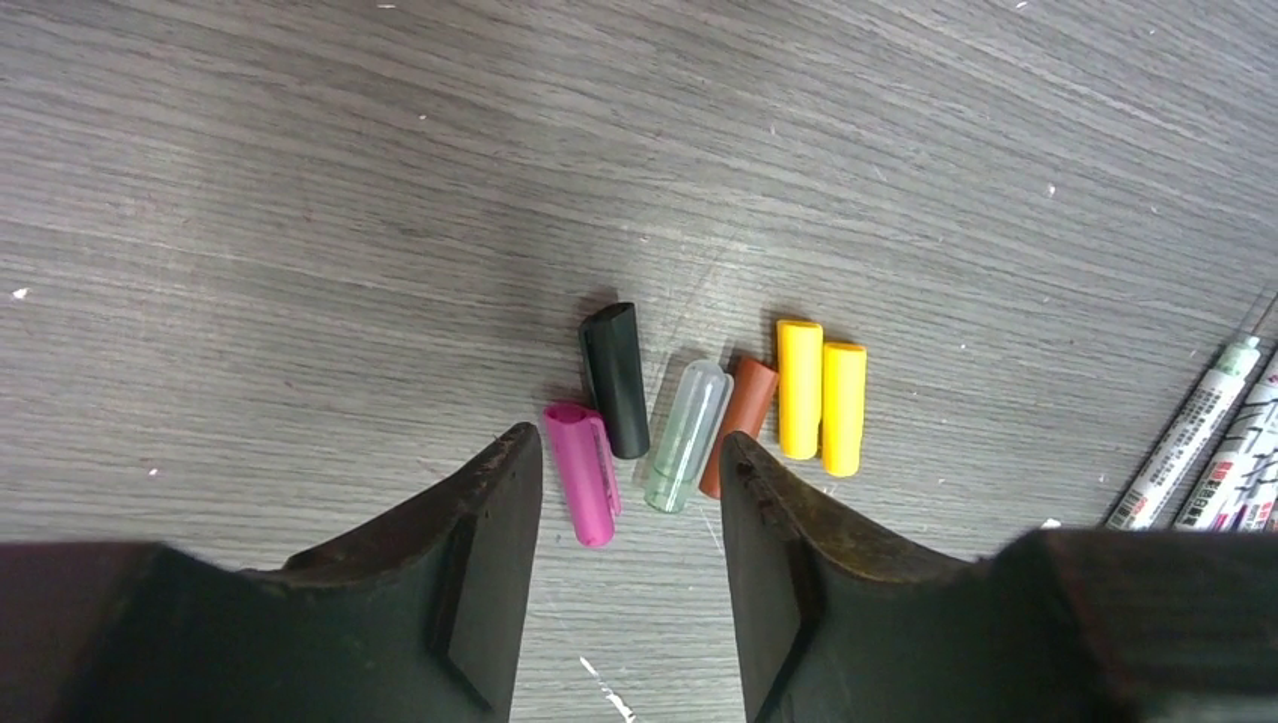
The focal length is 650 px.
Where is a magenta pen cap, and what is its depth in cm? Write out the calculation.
Position in the image: (574, 422)
Opposite edges: (561, 479), (612, 466)
Apparent size = √((612 − 561)² + (479 − 466)²) = 53 px
Real size ≈ 1.4 cm
Depth = focal length × real size / apparent size = 650 × 1.4 / 53 = 17.2 cm
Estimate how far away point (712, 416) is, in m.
0.178
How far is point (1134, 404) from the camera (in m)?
0.237
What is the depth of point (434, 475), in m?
0.170
